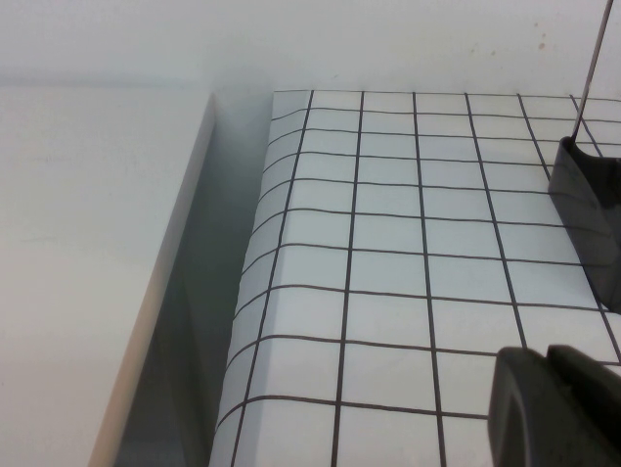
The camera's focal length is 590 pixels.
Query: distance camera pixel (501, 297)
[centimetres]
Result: Depth: 34.7 cm.
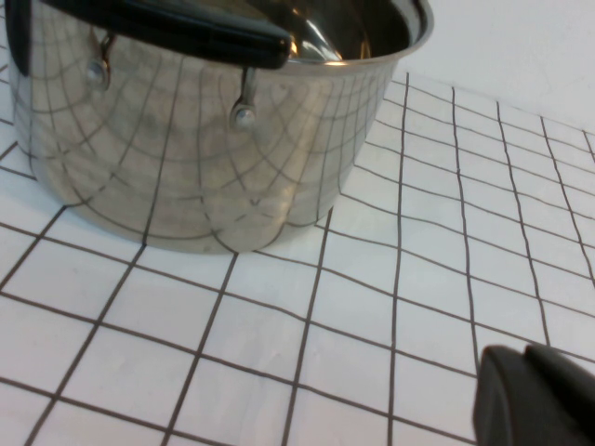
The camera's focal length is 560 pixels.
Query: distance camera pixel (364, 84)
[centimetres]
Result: Depth: 26.8 cm.
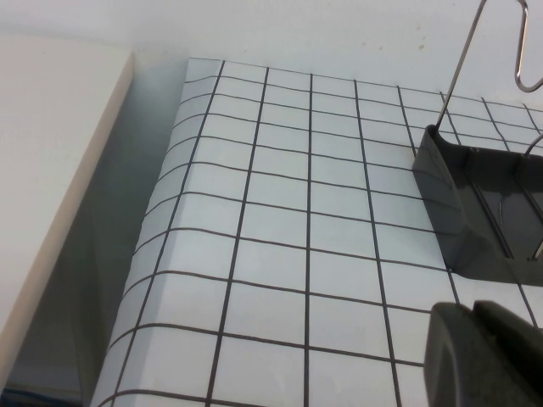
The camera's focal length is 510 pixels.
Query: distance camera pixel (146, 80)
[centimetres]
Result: Depth: 57.3 cm.
